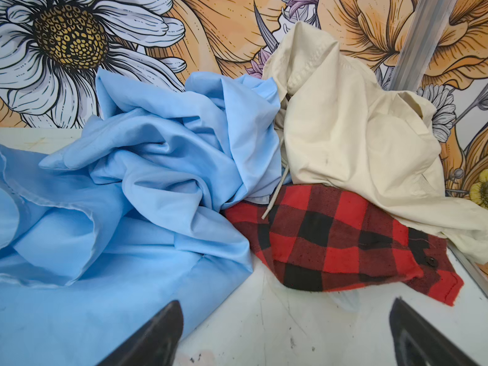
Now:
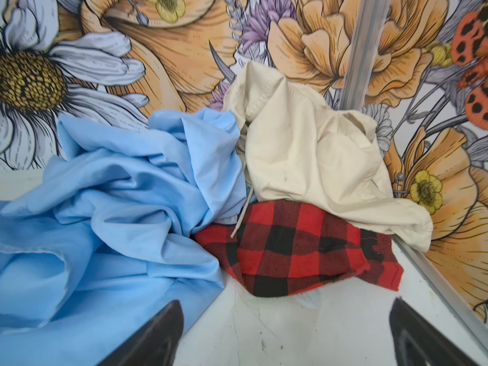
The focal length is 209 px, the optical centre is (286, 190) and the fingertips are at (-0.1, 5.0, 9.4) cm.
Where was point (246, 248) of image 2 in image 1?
[277, 232]
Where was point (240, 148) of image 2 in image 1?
[277, 123]
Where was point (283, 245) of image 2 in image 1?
[318, 234]
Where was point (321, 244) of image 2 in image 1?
[361, 239]
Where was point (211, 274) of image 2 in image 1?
[240, 255]
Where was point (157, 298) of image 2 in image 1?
[182, 273]
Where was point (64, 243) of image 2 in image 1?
[94, 202]
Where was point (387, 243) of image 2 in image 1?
[441, 247]
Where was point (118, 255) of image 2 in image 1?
[146, 221]
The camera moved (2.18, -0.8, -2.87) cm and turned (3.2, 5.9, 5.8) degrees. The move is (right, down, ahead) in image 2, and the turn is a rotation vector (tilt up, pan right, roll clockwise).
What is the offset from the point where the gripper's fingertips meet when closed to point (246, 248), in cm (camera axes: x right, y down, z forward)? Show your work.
Same point in image 1: (277, 232)
Lens distortion: small
With the camera's turn undone = (277, 232) rotated by (-3.2, -5.9, -5.8) degrees = (260, 247)
Parallax in x = 260 - 246 = 14 px
Pixels from centre = 260 - 286 = -26 px
Depth = (focal length × move right - pixels from centre × move ahead) / parallax = (209 × 2.18 - (-26) × (-2.87)) / 14 = (455.62 - 74.62) / 14 = 381 / 14 = 27.2 cm
Right of the camera ≈ -5.3 cm
Down from the camera ≈ 7.1 cm
Offset = (right, down, depth) - fingertips = (-5.3, 7.1, 27.2) - (-0.1, 5.0, 9.4) = (-5.2, 2.1, 17.8) cm
Between the fingers? no
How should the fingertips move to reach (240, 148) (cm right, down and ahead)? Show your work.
Same point in image 1: (277, 123)
Lens distortion: small, but non-square pixels can throw off triangulation
Depth by eye ≈ 32.5 cm
Right of the camera ≈ -7.2 cm
Down from the camera ≈ -6.1 cm
Offset = (right, down, depth) - fingertips = (-7.2, -6.1, 32.5) - (-0.1, 5.0, 9.4) = (-7.1, -11.1, 23.1) cm
Between the fingers? no
